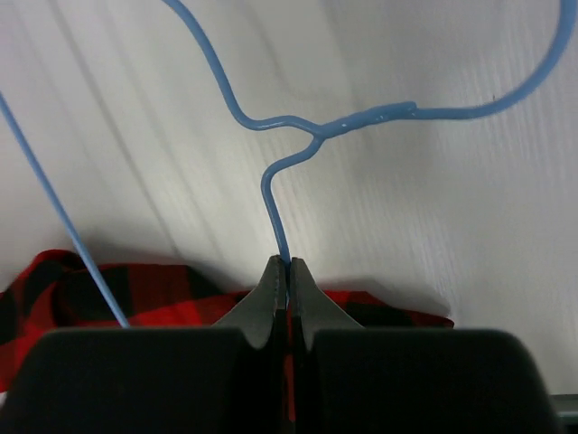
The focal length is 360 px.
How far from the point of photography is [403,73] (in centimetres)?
17.7

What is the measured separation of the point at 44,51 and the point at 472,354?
285mm

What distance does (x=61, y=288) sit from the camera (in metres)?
0.224

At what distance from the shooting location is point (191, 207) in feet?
0.780

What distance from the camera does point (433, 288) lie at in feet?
0.708

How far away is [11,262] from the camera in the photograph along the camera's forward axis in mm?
306

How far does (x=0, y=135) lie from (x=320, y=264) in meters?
0.251

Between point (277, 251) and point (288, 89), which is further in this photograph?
point (277, 251)

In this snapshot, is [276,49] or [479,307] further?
[479,307]

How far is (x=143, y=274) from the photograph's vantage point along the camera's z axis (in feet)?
0.793

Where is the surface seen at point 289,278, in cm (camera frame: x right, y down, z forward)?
(-0.1, 2.0, 12.4)

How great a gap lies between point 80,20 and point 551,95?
10.22 inches

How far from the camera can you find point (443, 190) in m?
0.193

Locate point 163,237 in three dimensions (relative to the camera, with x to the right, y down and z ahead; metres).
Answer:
(-0.092, 0.012, 0.253)

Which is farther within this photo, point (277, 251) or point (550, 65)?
point (277, 251)

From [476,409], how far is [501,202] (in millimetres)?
187

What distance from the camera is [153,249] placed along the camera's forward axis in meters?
0.259

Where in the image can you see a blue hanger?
[361, 119]
